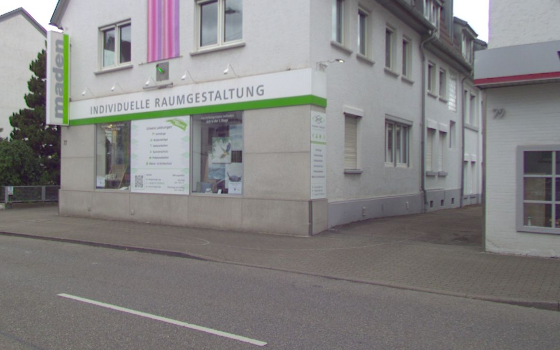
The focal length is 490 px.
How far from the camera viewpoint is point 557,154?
9268mm

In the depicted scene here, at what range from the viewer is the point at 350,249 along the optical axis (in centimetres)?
996

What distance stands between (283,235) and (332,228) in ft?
4.39

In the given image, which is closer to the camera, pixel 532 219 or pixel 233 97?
pixel 532 219

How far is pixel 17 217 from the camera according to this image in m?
16.1

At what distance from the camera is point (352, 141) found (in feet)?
46.4

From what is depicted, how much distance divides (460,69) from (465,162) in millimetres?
4178

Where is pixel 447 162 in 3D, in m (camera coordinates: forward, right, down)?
(22.57, 7.01, -0.54)

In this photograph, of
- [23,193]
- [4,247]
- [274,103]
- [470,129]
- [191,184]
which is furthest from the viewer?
[470,129]

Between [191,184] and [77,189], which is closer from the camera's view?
[191,184]

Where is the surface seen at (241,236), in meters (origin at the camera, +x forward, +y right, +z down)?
(11.77, -0.94, 1.41)

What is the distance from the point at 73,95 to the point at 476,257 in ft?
42.8

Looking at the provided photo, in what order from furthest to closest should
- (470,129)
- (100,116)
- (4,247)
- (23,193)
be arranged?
(470,129), (23,193), (100,116), (4,247)

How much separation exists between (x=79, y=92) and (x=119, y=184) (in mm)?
3375

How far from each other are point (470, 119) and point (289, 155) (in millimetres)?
18069

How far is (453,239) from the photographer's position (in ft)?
37.2

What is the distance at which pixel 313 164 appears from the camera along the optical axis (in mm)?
11649

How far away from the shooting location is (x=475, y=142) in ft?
91.8

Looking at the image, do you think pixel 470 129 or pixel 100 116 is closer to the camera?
pixel 100 116

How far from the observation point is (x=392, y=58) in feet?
55.7

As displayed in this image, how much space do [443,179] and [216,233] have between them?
12.8 meters

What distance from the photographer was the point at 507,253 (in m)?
9.56

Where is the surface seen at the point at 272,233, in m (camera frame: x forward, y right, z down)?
(12.01, -0.21, 1.37)
